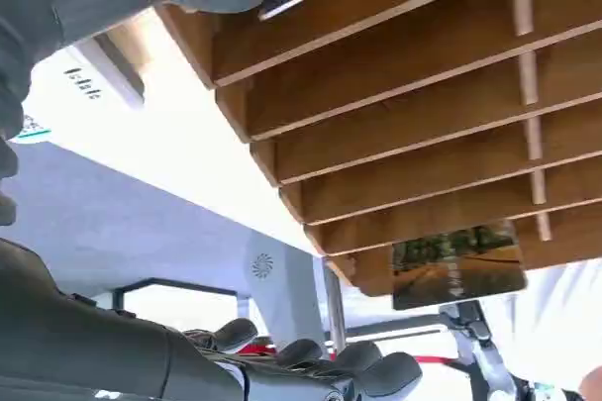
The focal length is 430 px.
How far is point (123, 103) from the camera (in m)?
0.23
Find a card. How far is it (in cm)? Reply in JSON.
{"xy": [458, 261], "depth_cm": 18.7}
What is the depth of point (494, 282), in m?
0.18
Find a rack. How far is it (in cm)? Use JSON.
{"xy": [478, 149], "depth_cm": 17.6}
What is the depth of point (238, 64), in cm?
14.9
